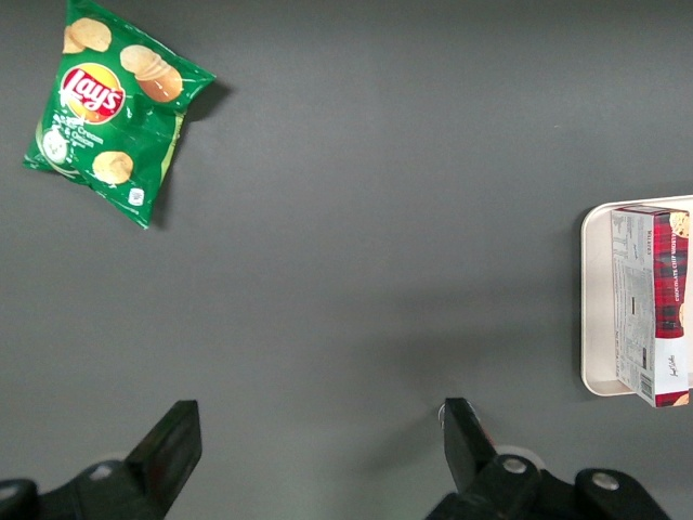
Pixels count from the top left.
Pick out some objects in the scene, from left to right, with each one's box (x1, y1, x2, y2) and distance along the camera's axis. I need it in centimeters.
- green chip bag: [24, 0, 214, 229], 45.3 cm
- white plastic tray: [581, 195, 693, 396], 57.6 cm
- red white cookie box: [611, 205, 689, 407], 47.9 cm

